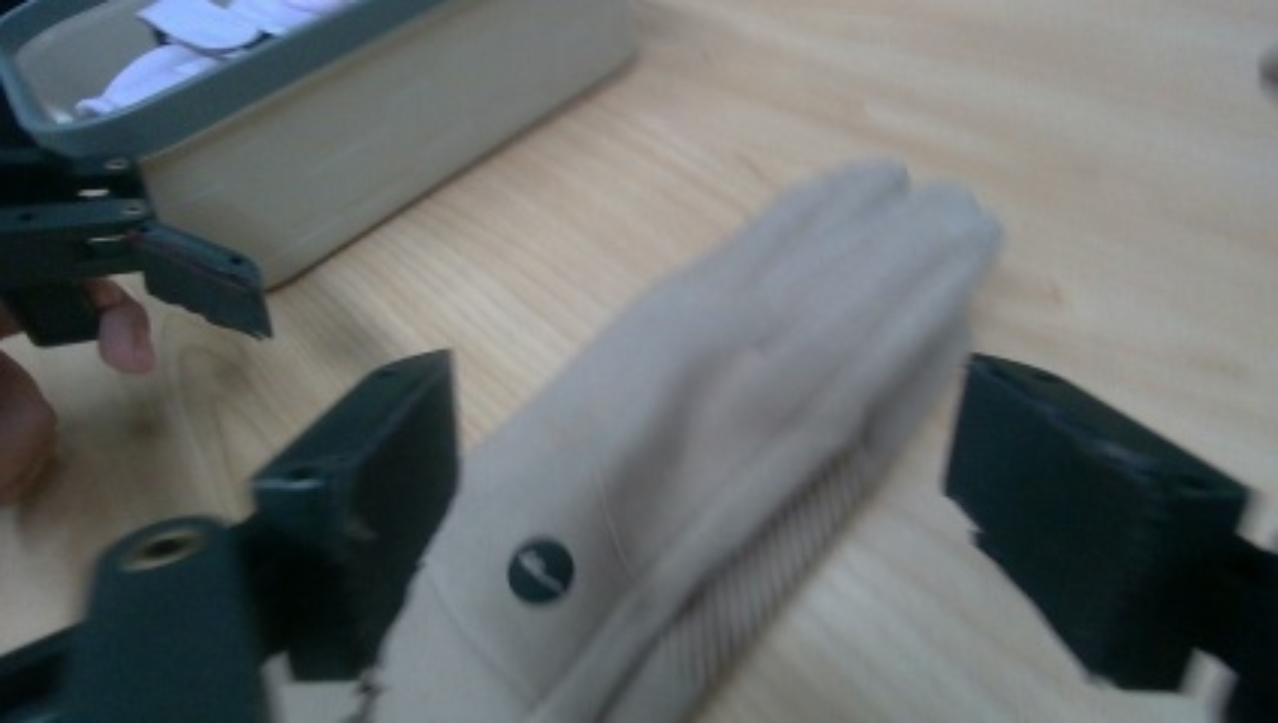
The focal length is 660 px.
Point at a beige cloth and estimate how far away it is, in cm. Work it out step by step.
Position in the image: (703, 441)
Opposite edges: (566, 371), (804, 561)
Apparent span = sqrt((804 - 566)**2 + (561 - 371)**2) = 305 px
Real span ~ 8.4 cm
Depth = focal length * real span / apparent span = 660 * 8.4 / 305 = 18.2 cm
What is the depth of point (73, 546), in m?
0.216
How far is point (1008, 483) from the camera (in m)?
0.083
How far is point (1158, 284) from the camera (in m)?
0.208
